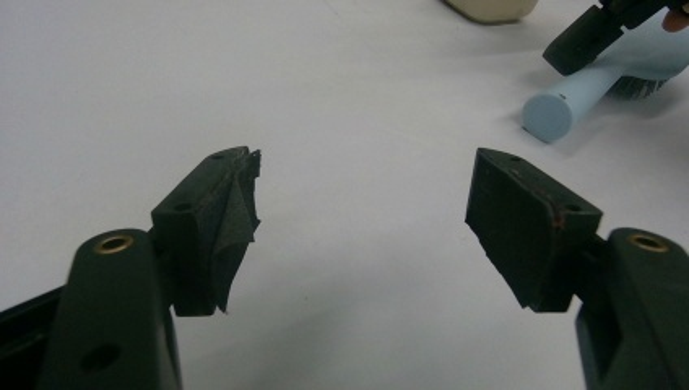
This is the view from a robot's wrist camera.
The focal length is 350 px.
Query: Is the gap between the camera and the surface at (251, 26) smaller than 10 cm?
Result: no
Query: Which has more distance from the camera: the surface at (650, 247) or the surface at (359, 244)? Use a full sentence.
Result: Of the surface at (359, 244) and the surface at (650, 247), the more distant from the viewpoint is the surface at (359, 244).
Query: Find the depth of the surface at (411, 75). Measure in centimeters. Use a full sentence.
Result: The depth of the surface at (411, 75) is 25.7 cm.
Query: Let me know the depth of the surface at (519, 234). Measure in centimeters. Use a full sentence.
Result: The surface at (519, 234) has a depth from the camera of 8.4 cm.
